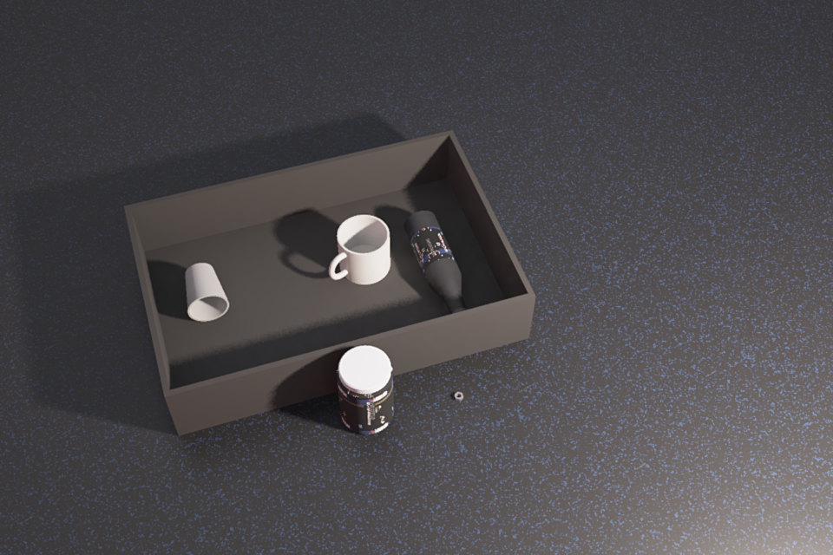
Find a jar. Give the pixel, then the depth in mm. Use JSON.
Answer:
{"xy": [365, 389], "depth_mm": 1517}

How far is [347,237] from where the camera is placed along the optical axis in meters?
1.81

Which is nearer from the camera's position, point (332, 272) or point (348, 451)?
point (348, 451)

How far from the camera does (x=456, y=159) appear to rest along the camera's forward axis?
1860 millimetres

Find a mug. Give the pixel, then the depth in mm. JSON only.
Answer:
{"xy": [362, 241], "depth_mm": 1844}

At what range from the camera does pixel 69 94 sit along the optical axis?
209.8 cm

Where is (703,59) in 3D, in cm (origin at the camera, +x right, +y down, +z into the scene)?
(61.3, -46.6, 218.0)

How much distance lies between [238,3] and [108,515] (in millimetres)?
1229

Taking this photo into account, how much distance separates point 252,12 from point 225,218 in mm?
638

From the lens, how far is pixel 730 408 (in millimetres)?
1658

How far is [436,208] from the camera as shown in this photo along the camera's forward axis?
1913 mm

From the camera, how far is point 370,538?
1.52m

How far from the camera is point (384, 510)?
154.6 cm

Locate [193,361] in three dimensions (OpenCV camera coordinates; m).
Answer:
(-0.373, 0.140, 1.702)

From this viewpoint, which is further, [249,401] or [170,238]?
[170,238]

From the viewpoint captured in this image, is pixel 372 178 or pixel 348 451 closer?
pixel 348 451

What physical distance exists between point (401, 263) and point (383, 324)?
0.452ft

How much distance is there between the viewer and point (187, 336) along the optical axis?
1732 mm

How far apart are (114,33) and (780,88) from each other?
142.3 cm
